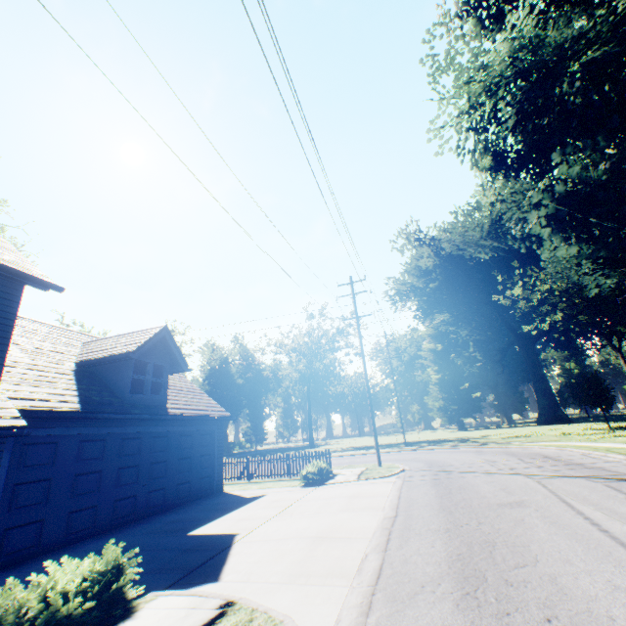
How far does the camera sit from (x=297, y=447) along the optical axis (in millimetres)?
58219

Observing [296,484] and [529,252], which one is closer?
[296,484]

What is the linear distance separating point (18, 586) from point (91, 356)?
31.9 feet

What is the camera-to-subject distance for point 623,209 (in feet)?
53.1

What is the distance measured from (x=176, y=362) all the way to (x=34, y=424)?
583cm

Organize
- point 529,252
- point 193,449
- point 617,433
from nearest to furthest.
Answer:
point 193,449 < point 617,433 < point 529,252

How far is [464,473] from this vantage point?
512 inches

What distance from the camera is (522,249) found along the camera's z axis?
2808cm

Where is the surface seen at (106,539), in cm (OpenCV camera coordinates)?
(-575, 630, 870)

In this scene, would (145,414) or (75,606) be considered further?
(145,414)

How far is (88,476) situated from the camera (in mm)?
9289

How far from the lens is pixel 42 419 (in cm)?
838

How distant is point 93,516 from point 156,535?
7.47 feet

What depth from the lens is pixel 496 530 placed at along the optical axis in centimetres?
629

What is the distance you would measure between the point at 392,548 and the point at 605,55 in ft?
80.0

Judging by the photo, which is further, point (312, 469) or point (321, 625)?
point (312, 469)

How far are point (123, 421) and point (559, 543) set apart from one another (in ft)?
39.4

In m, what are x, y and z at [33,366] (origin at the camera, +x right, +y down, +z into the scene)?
(-8.80, 1.68, 9.87)

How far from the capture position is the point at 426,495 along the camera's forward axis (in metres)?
9.87

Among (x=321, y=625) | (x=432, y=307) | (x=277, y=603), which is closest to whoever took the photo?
(x=321, y=625)

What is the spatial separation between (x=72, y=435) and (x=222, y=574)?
6.56 meters

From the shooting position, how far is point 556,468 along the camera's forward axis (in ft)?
40.3

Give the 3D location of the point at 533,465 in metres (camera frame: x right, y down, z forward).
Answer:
(9.49, 6.54, 13.47)
